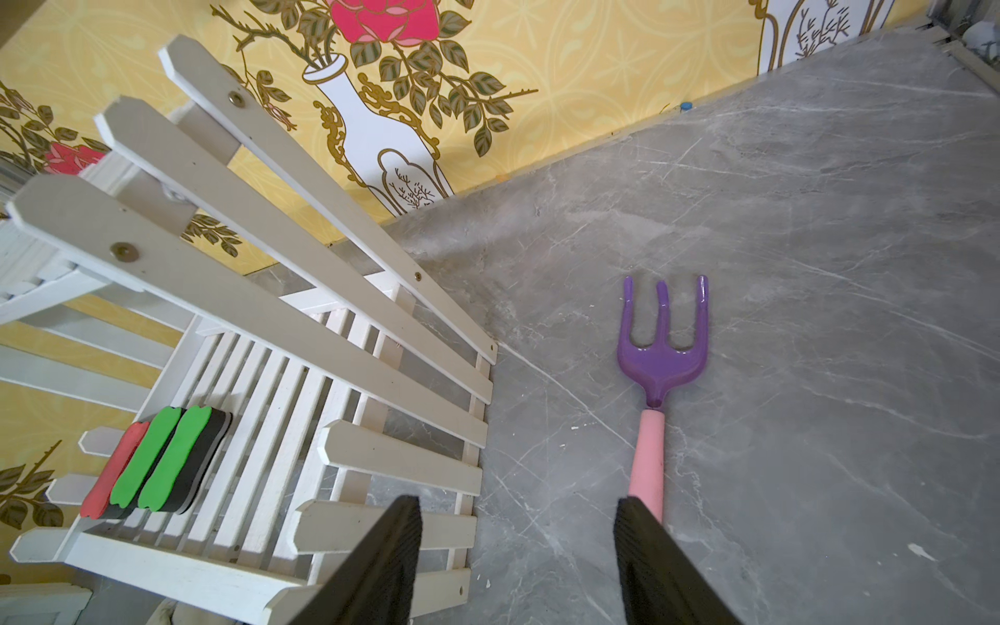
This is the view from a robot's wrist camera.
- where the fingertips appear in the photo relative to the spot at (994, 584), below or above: Above.
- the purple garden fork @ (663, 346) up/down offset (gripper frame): 70 mm down.
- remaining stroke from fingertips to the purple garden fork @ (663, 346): 198 mm.
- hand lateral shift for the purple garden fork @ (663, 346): 129 mm right.
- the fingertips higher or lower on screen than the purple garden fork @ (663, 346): Lower.
